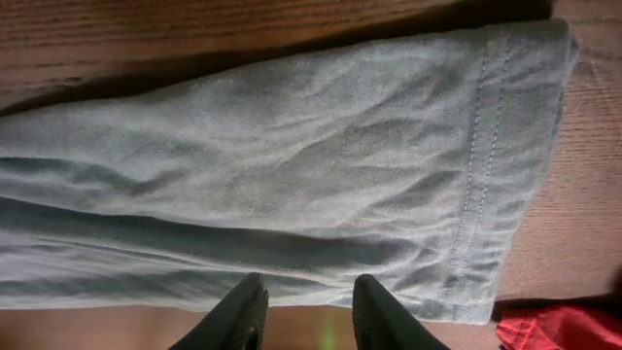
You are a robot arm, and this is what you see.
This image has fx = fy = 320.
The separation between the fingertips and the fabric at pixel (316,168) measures 5.6 cm.
